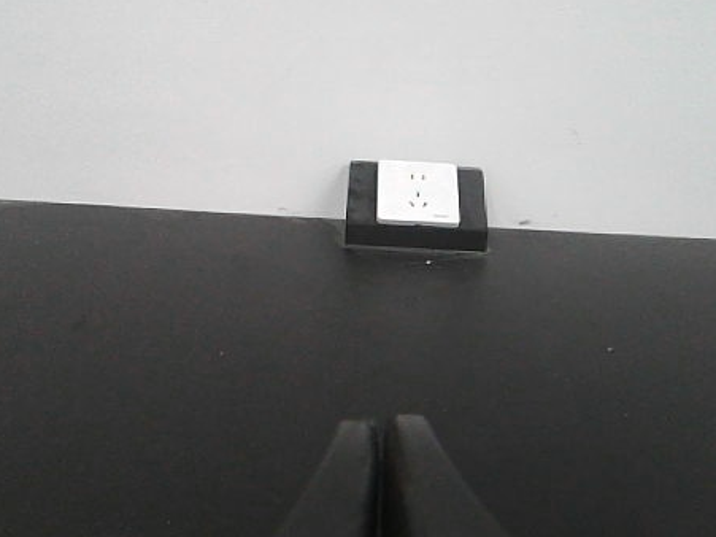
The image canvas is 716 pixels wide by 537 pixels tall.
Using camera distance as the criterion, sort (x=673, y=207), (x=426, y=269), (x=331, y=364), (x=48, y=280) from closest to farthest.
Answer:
(x=331, y=364)
(x=48, y=280)
(x=426, y=269)
(x=673, y=207)

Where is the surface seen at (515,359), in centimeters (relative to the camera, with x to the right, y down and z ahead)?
(11.7, 6.8, 58.1)

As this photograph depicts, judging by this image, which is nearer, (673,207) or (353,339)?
(353,339)

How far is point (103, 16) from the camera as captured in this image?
81.0 centimetres

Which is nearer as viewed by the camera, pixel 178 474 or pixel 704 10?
pixel 178 474

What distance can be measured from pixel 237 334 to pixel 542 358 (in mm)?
231

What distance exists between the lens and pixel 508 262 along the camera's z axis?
0.778 metres

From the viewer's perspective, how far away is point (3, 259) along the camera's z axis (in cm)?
71.4

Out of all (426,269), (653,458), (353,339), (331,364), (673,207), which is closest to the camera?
(653,458)

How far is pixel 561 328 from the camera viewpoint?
640mm

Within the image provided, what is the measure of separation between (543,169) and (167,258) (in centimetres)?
41.9

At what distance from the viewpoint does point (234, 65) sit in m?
0.828

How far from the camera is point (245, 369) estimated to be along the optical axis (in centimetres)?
54.6

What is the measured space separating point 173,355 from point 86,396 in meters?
0.074

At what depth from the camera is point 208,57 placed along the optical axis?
0.825 metres

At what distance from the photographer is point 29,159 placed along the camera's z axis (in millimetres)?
865

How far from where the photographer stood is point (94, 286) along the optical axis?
2.184 feet

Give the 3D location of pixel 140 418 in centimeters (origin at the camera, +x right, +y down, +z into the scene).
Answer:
(-13.2, 9.1, 48.0)

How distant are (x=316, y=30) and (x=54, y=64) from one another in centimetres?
27.3

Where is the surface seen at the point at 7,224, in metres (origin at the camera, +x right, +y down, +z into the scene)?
(-0.350, -0.044, 0.798)

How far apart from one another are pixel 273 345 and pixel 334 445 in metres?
0.485

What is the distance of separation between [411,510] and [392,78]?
77.9 centimetres

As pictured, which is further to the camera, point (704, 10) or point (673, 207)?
point (673, 207)
